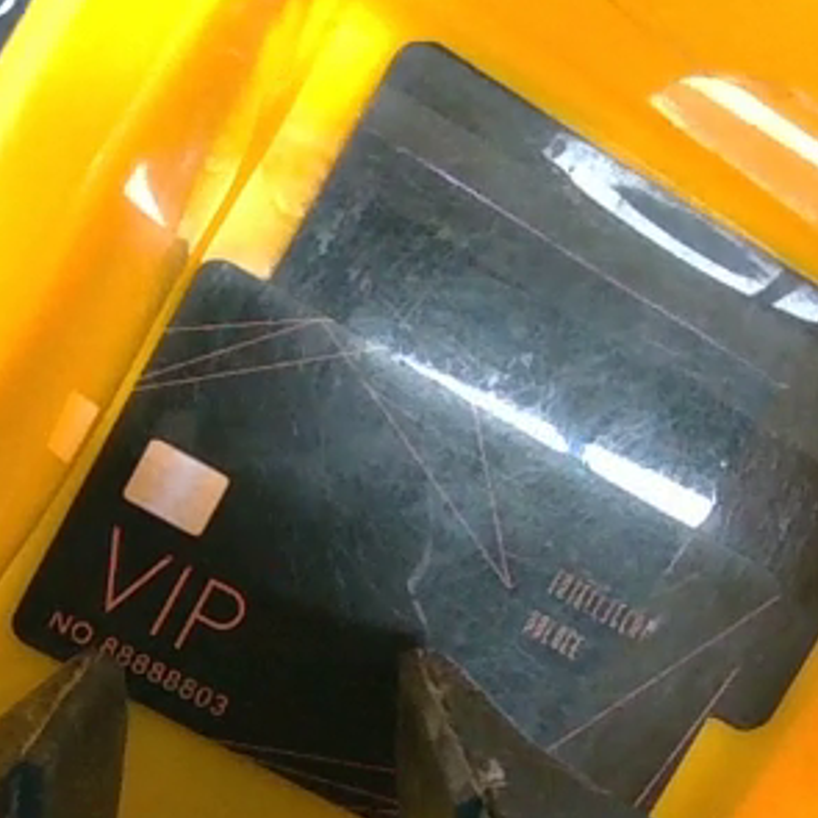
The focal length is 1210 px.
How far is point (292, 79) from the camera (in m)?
0.141
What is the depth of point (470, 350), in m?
0.152
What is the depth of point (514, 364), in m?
0.153
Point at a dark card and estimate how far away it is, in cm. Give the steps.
Position in the image: (531, 442)
Edge pixels: (302, 784), (669, 196)
Span in the image = √((669 - 302)² + (784 - 196)²) = 693 px
Physical span ≈ 8.9 cm
Depth = focal length · physical span / span in the image = 1210 · 8.9 / 693 = 15.5 cm
